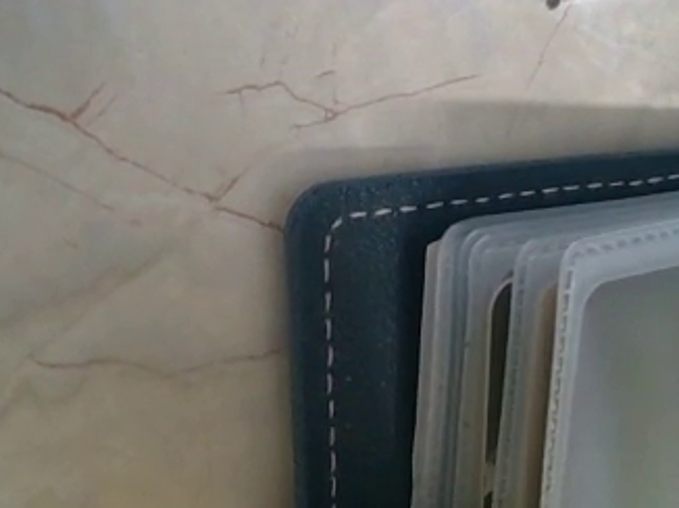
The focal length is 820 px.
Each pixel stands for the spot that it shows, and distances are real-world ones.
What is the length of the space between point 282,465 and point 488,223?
0.03 metres

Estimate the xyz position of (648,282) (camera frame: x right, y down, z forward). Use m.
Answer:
(0.032, 0.003, 0.085)

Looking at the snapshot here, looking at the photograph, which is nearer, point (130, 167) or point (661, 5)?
point (130, 167)

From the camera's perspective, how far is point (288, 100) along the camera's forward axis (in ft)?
0.26

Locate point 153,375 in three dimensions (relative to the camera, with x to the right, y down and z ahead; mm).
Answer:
(-18, 12, 79)

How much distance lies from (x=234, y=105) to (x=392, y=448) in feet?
0.13

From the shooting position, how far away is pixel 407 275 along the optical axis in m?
0.08

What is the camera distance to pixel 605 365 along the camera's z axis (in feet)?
0.28

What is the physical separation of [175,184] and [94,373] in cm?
1.9

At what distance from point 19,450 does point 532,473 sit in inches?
2.00

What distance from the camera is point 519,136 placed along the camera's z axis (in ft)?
0.30

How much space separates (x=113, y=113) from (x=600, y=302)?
50mm

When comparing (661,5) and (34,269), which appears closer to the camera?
(34,269)

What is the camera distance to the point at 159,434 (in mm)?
81

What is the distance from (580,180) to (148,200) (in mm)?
48

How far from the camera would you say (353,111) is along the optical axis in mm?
81

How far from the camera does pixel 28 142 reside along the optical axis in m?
0.07

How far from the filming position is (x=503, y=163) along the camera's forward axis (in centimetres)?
8.9

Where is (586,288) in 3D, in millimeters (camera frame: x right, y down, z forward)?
(25, 3, 81)

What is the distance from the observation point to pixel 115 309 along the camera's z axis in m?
0.07
